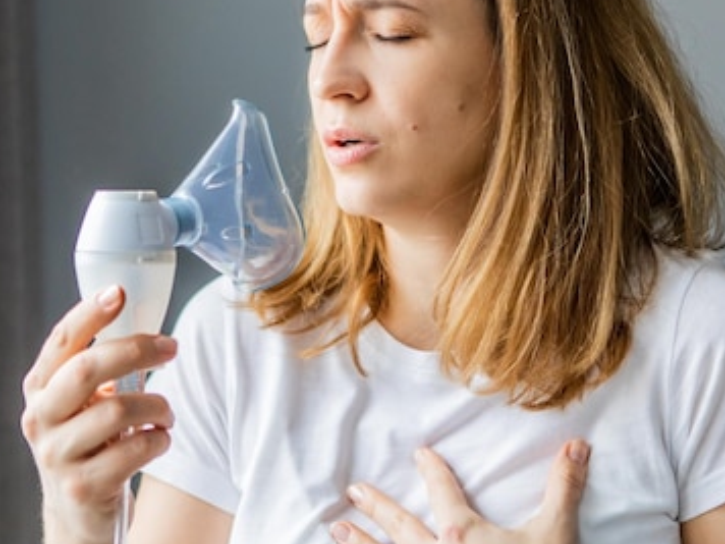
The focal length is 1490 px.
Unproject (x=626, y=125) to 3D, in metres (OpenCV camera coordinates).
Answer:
(0.23, -0.13, 1.30)

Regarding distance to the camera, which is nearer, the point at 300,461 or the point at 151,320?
the point at 151,320

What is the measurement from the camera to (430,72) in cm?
120

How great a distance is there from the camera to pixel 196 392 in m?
1.31

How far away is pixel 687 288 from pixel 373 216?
0.88 ft

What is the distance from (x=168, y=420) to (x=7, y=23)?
48.0 inches

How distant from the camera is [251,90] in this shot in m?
2.30

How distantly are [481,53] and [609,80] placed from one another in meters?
0.13

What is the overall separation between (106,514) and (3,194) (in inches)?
44.9

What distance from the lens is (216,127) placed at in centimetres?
231

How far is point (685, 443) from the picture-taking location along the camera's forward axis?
46.4 inches

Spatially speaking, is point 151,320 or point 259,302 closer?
point 151,320

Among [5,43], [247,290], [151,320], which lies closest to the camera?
[151,320]

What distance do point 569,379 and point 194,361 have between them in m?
0.34

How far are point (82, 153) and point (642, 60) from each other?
3.89 feet

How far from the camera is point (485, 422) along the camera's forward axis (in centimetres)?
124

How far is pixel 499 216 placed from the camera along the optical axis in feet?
4.08

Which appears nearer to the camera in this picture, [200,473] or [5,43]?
[200,473]

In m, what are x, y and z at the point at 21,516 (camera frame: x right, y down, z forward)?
(-0.47, 0.34, 2.11)

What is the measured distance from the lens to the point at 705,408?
1.17 meters

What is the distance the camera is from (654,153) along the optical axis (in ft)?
4.32

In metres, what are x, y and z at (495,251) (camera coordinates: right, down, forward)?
(0.11, -0.02, 1.24)

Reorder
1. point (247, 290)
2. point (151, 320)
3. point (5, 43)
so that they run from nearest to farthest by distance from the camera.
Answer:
point (151, 320) → point (247, 290) → point (5, 43)
